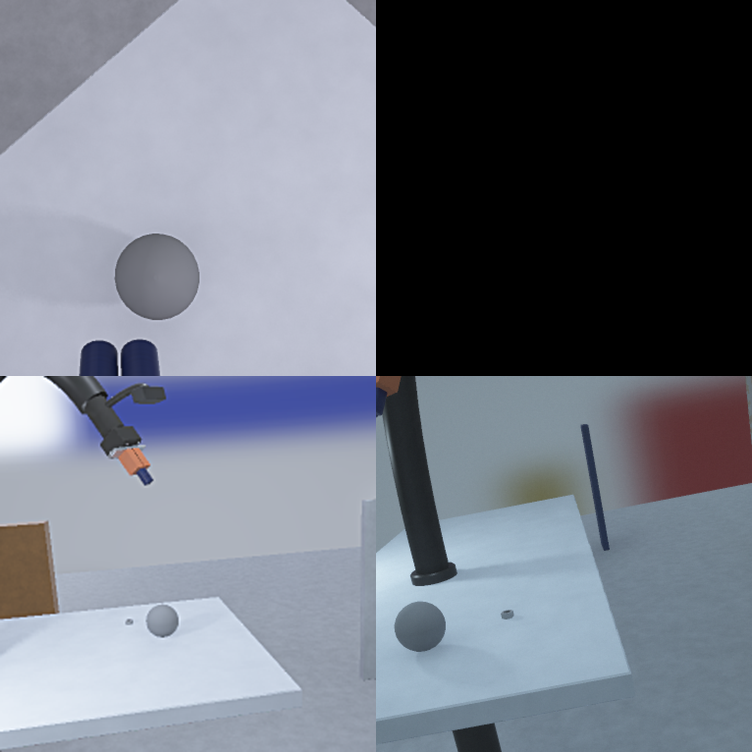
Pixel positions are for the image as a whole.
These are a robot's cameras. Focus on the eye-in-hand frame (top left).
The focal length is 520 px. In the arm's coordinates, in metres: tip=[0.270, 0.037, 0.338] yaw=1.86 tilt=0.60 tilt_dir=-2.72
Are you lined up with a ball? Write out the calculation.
Ball: pixel (157, 276)
Where the gripper would land if it went straight down: (148, 292)
Gap right in the image ≈ 0.007 m
Gap up in the image ≈ 0.013 m
Image right, in the arm's axes = (cos(yaw), sin(yaw)) = (cos(1.86), sin(1.86)) = (-0.285, 0.958)
Image up, in the arm's axes = (-sin(yaw), cos(yaw)) = (-0.958, -0.285)
Move = gap right · image right + gap up · image up = 0.007 · (-0.285, 0.958) + 0.013 · (-0.958, -0.285) = (-0.014, 0.003) m
Goal = tip + move = (0.270, 0.037) + (-0.014, 0.003) = (0.256, 0.040) m
Length of the move = √((-0.014)² + 0.003²) = 0.014 m
Lined up (within 0.02 m)? 0.014 < 0.02, so yes
